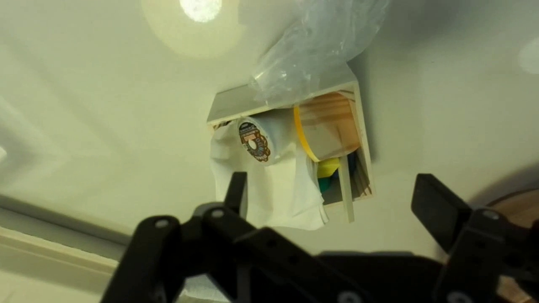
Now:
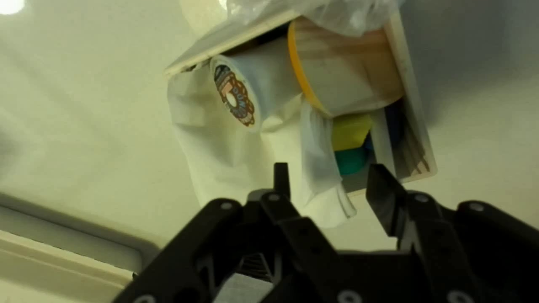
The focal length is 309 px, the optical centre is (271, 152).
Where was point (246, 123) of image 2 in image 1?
[259, 160]
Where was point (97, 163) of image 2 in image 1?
[111, 175]
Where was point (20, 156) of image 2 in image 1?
[38, 165]
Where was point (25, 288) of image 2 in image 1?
[38, 281]
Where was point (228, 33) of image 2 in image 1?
[250, 99]
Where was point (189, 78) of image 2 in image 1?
[225, 129]
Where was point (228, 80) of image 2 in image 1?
[253, 133]
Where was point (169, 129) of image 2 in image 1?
[181, 151]
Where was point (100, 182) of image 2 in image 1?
[110, 190]
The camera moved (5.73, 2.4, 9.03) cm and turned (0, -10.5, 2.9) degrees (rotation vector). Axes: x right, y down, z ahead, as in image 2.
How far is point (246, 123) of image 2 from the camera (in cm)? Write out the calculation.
Same point in image 1: (259, 160)
Lens distortion: small
Without the rotation = (259, 160) rotated by (0, 10.5, -2.9) degrees = (316, 159)
Parallax in x = 316 − 246 = 70 px
Pixels from centre = 316 − 271 = 45 px
Depth = (focal length × move right − pixels from centre × move ahead) / parallax = (309 × 5.73 − 45 × 9.03) / 70 = (1770.57 − 406.35) / 70 = 1364.22 / 70 = 19.5 cm
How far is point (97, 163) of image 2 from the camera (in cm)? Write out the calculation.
Same point in image 1: (111, 175)
Lens distortion: small
Without the rotation = (111, 175) rotated by (0, 10.5, -2.9) degrees = (178, 179)
Parallax in x = 178 − 97 = 81 px
Pixels from centre = 178 − 271 = -93 px
Depth = (focal length × move right − pixels from centre × move ahead) / parallax = (309 × 5.73 − (-93) × 9.03) / 81 = (1770.57 − (-839.79)) / 81 = 2610.36 / 81 = 32.2 cm
